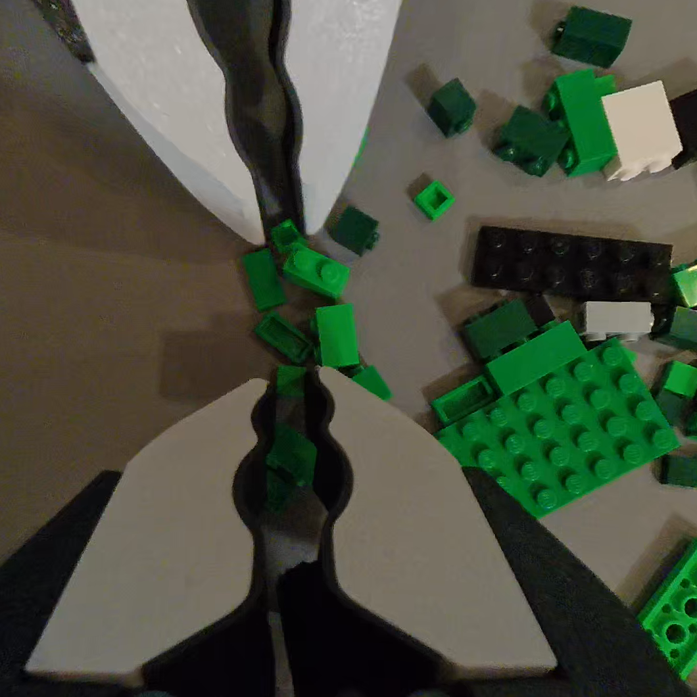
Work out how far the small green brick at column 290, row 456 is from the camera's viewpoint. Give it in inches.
5.3
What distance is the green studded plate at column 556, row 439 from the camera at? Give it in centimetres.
14.1
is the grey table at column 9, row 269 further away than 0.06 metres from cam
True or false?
True
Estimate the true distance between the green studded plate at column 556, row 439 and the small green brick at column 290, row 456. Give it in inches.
2.7
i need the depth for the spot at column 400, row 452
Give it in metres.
0.099
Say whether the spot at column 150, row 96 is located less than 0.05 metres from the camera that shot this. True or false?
False
